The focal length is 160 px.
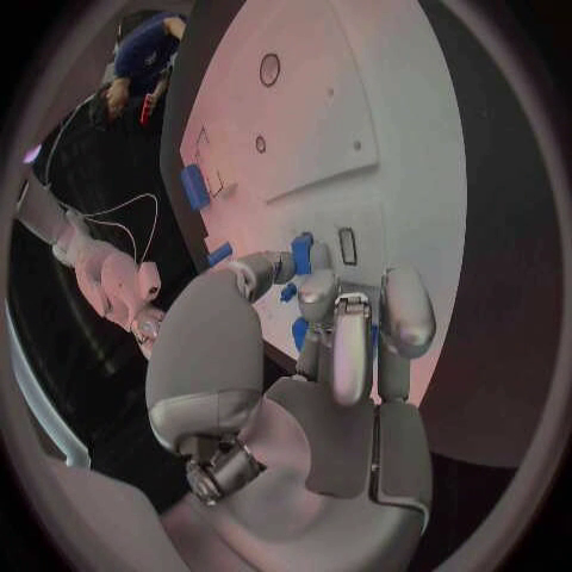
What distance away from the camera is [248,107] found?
0.350 ft

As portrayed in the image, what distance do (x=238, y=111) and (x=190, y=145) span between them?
0.165 metres

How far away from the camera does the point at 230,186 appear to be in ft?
0.563

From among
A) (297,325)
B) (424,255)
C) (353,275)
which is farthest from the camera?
(297,325)

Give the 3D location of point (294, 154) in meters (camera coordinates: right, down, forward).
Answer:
(0.005, -0.077, 0.104)

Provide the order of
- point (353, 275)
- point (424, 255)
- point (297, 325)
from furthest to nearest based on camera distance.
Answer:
point (297, 325)
point (353, 275)
point (424, 255)

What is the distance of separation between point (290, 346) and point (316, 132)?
0.847ft

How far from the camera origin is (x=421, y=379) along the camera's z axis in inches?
4.64

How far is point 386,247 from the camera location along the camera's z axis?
0.320 ft

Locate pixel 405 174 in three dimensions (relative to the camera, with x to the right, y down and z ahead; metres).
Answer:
(0.067, -0.050, 0.070)

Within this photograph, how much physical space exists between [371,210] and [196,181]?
0.252 m

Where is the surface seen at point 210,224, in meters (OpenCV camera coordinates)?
(-0.149, -0.092, 0.280)

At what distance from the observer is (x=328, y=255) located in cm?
12.5

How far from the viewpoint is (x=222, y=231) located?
0.833 feet

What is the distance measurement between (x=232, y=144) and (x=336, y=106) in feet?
0.377

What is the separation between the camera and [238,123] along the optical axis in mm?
121

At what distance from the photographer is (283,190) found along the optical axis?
128 mm

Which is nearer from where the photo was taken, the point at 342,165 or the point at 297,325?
the point at 342,165

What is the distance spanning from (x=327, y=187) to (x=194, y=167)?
0.226m

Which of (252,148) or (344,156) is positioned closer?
(344,156)

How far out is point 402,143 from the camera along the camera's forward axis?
0.063m

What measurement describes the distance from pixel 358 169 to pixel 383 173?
16 mm

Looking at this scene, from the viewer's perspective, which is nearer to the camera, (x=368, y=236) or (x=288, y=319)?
(x=368, y=236)
